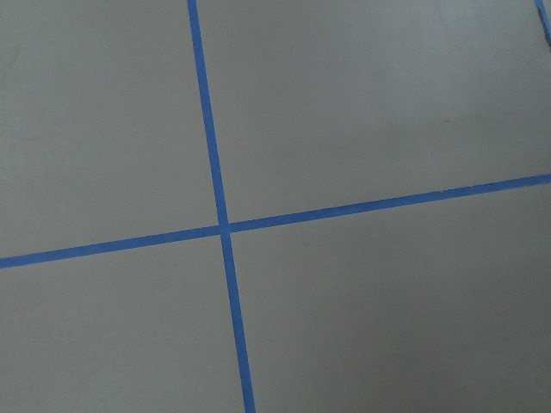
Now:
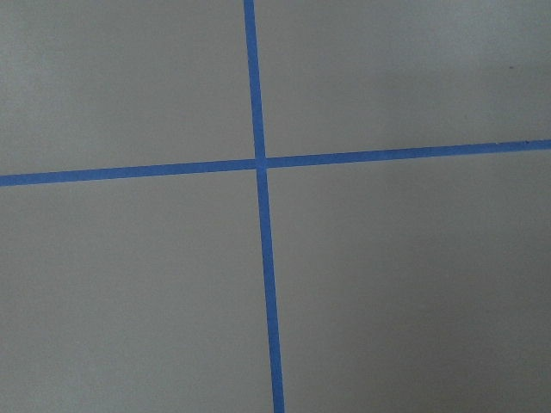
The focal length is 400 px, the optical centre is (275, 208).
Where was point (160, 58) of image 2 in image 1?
[125, 141]
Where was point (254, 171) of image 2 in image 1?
[218, 237]
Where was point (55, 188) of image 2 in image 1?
[33, 268]
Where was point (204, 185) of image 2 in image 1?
[173, 254]
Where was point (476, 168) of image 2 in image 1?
[424, 215]
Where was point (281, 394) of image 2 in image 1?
out of view
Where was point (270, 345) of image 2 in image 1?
[246, 402]
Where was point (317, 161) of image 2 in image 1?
[276, 222]
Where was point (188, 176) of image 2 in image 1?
[157, 247]
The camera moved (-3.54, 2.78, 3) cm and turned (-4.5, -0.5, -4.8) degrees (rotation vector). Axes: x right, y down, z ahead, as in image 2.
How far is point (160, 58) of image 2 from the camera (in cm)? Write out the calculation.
In image 1: (125, 141)
Lens distortion: small
Corrected for the turn = (125, 141) rotated by (4.5, 0.5, 4.8) degrees = (134, 96)
Shift in y = 96 − 58 = 38 px
Pixels from centre = 96 − 208 = -112 px
Depth = (focal length × move down − pixels from centre × move ahead) / shift = (400 × 2.78 − (-112) × 3) / 38 = (1112 − (-336)) / 38 = 1448 / 38 = 38.1 cm
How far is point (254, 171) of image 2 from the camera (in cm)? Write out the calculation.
In image 1: (218, 237)
Lens distortion: small
Corrected for the turn = (218, 237) rotated by (4.5, 0.5, 4.8) degrees = (221, 201)
Shift in x = 221 − 254 = -33 px
Pixels from centre = 221 − 275 = -54 px
Depth = (focal length × move right − pixels from centre × move ahead) / shift = (400 × (-3.54) − (-54) × 3) / (-33) = (-1416 − (-162)) / (-33) = -1254 / (-33) = 38.0 cm
